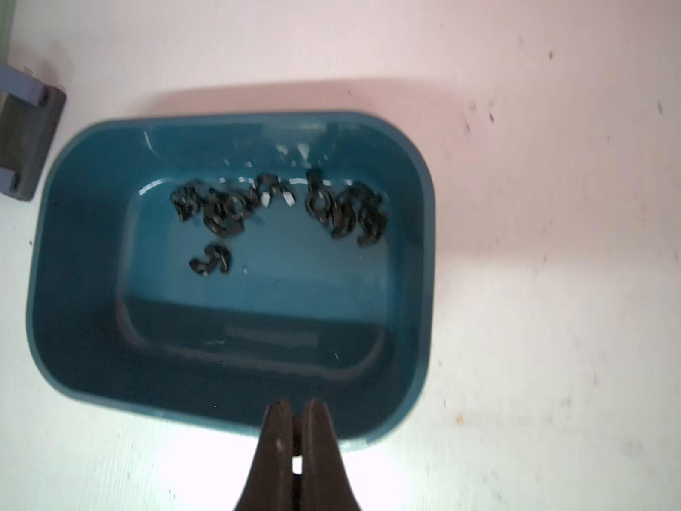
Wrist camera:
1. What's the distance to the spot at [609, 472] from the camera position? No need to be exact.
197 mm
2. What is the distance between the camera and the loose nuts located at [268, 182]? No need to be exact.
222 mm
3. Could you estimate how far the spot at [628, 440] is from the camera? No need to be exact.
199 mm
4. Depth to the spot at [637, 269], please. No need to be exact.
207 mm
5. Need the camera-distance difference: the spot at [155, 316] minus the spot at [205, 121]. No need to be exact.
55 mm
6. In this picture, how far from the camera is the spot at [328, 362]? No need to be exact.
210 mm
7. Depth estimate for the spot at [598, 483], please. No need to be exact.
197 mm
